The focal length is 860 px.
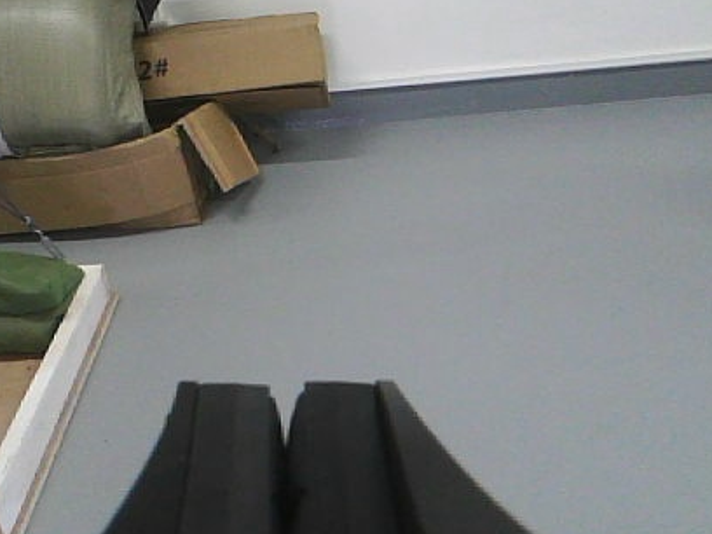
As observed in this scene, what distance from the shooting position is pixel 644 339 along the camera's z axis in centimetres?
158.9

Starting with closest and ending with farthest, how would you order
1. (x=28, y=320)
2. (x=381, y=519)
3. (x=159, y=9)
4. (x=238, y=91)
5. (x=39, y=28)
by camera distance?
(x=381, y=519) < (x=28, y=320) < (x=39, y=28) < (x=238, y=91) < (x=159, y=9)

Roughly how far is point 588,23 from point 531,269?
926 millimetres

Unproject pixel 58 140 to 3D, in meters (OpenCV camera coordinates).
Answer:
(-0.664, -0.283, 1.883)

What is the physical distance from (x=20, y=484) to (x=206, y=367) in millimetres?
405

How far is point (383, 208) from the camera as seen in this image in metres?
2.079

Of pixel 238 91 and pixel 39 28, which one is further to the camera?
pixel 238 91

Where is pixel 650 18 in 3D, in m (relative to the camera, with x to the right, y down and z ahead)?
(0.787, -0.672, 2.378)

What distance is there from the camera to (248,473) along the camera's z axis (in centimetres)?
11.3

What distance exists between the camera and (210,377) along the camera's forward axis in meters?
1.578

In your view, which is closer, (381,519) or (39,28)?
(381,519)

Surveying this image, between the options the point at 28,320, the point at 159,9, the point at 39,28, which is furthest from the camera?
the point at 159,9

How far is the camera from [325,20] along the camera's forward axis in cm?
236.9

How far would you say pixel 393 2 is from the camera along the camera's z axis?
7.690 feet

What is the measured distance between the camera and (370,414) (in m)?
0.130

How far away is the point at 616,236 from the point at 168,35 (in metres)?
1.199

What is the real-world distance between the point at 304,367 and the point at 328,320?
0.494 ft

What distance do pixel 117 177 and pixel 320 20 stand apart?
0.781 meters

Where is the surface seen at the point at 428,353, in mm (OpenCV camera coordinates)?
(130, 156, 1595)

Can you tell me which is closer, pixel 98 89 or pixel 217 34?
pixel 98 89

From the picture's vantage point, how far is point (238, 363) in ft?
5.275

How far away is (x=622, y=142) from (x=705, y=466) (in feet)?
3.715

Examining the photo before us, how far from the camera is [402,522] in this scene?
0.347ft
